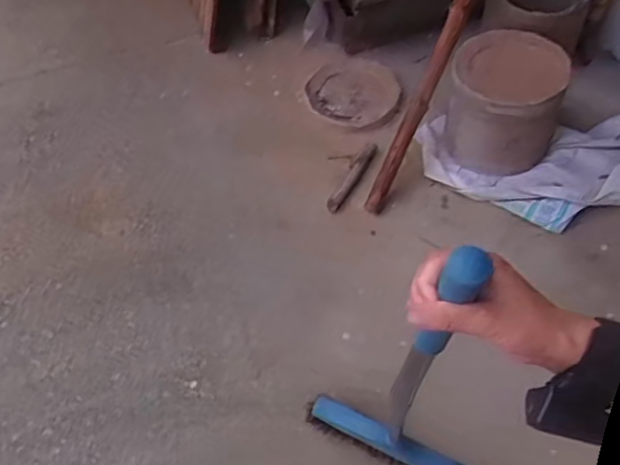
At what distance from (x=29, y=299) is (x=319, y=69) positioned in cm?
95.4

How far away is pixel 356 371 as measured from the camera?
56.35 inches

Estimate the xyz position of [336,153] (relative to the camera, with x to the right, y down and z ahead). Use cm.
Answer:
(6.9, -20.5, 169.3)

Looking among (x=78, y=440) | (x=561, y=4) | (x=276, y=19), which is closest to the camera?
(x=78, y=440)

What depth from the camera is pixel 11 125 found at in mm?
1829

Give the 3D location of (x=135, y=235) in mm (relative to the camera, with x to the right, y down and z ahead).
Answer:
(-433, 8, 1615)

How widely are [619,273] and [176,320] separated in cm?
100.2

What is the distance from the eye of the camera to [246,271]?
156.5 cm

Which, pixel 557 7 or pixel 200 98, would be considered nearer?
pixel 557 7

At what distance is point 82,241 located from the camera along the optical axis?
1625mm

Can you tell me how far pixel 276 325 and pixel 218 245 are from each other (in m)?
0.257

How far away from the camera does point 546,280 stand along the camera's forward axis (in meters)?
1.440

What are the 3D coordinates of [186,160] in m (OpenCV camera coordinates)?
(-0.319, -0.187, 1.677)

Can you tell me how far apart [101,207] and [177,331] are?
0.403m

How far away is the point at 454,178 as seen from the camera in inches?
61.97

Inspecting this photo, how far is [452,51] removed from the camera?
5.245ft

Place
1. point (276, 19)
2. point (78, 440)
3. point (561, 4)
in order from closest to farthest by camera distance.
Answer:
1. point (78, 440)
2. point (561, 4)
3. point (276, 19)

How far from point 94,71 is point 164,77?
208 mm

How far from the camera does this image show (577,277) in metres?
1.431

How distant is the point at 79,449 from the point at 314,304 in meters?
0.592

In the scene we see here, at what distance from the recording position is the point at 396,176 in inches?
62.70

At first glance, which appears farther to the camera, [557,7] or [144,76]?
[144,76]

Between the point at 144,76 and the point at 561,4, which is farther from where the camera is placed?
the point at 144,76
